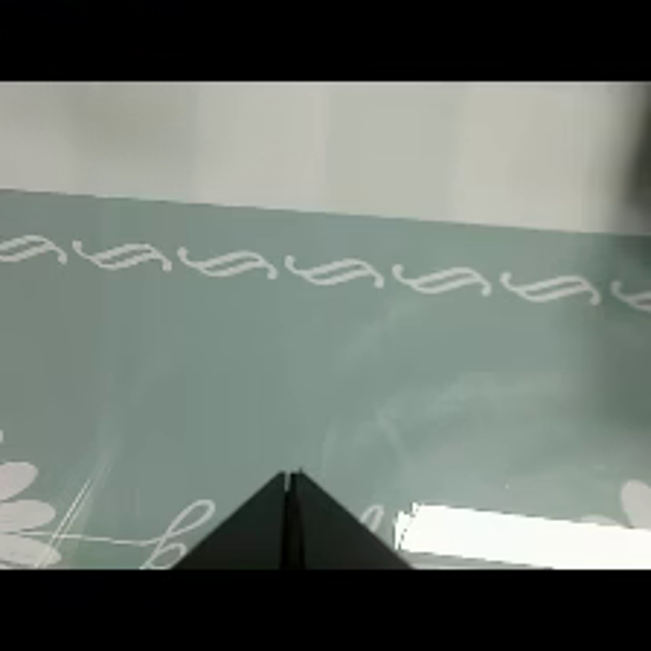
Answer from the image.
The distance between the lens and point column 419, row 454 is 26.1 cm.
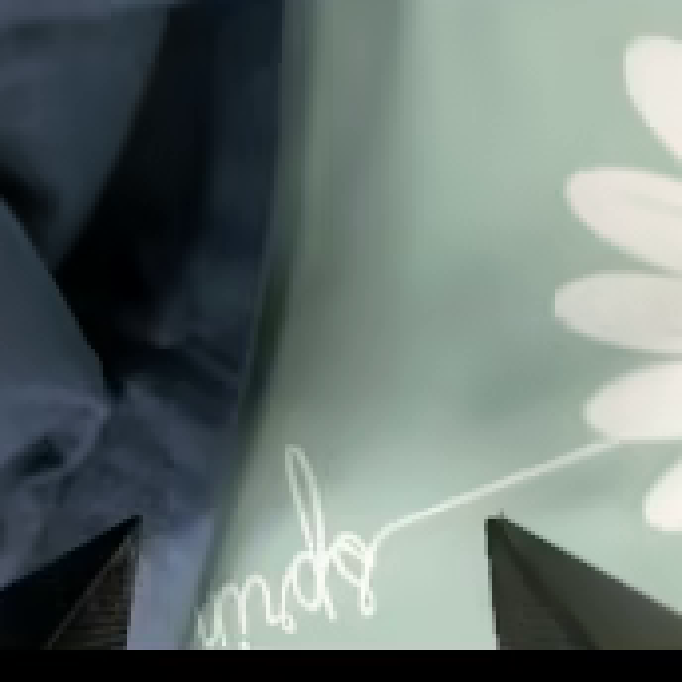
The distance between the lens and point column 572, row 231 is 17.5 cm.
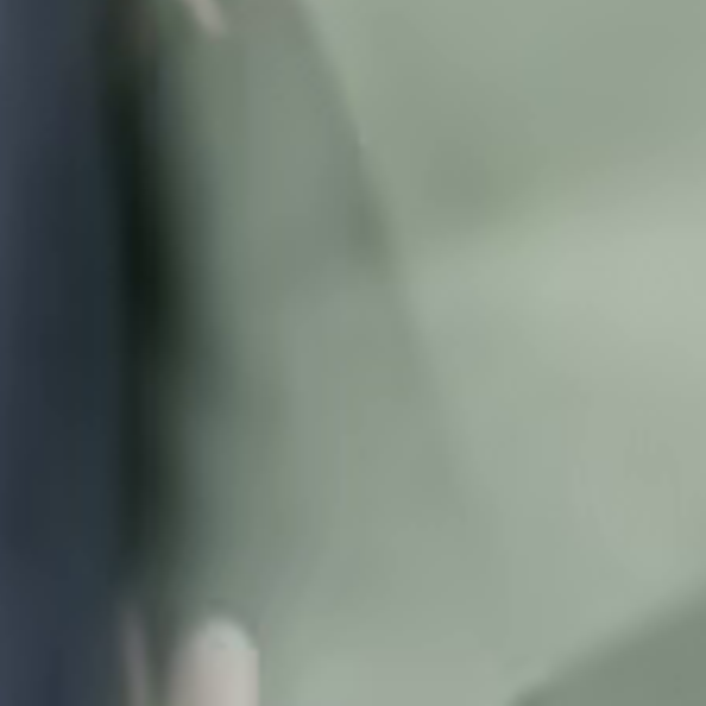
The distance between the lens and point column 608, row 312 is 14.9 cm.
